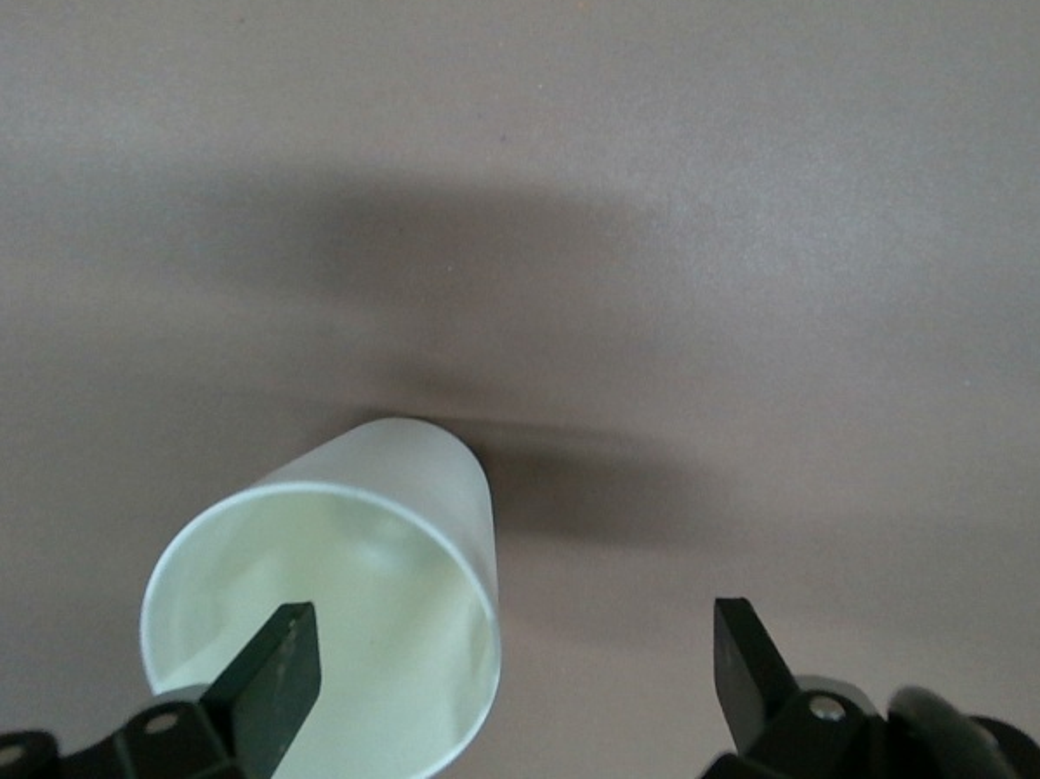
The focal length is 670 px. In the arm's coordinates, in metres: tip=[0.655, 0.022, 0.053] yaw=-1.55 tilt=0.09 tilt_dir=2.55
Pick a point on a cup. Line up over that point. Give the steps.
Cup: at (372, 528)
Going straight down, the gripper lands at: (515, 609)
Error right in the picture ≈ -0.052 m
Error up in the picture ≈ -0.003 m
Picture right, in the arm's axes = (cos(yaw), sin(yaw)) = (cos(-1.55), sin(-1.55)) = (0.021, -1.000)
Picture up, in the arm's axes = (-sin(yaw), cos(yaw)) = (1.000, 0.021)
Move = error right × picture right + error up × picture up = -0.052 × (0.021, -1.000) + (-0.003) × (1.000, 0.021) = (-0.004, 0.052) m
New position = tip + move = (0.655, 0.022) + (-0.004, 0.052) = (0.651, 0.074) m
Length of the move = √((-0.004)² + 0.052²) = 0.052 m
Lined up already (within 0.02 m)? 0.052 ≥ 0.02, so no
